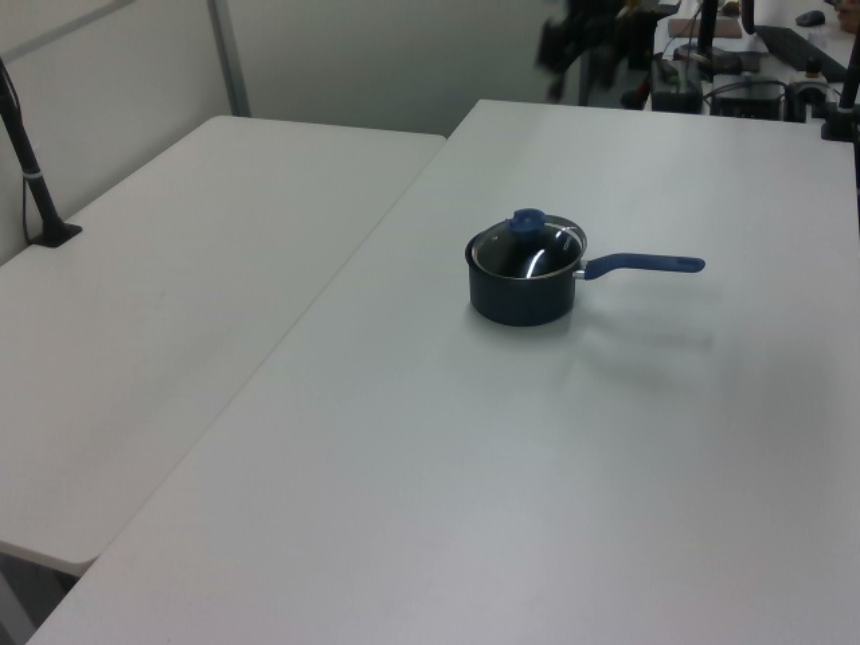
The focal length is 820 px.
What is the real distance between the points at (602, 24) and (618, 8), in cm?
3.7
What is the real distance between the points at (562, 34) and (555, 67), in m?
0.042
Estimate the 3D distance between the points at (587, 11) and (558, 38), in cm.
4.7
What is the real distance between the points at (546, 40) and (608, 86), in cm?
13.6
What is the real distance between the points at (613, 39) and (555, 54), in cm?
9.4
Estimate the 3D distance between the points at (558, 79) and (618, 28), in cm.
11.9
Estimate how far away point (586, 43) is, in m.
1.053
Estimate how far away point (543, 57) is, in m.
1.058
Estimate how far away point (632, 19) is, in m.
1.082
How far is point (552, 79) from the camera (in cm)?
107.9
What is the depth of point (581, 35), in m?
1.049
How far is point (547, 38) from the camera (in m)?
1.039
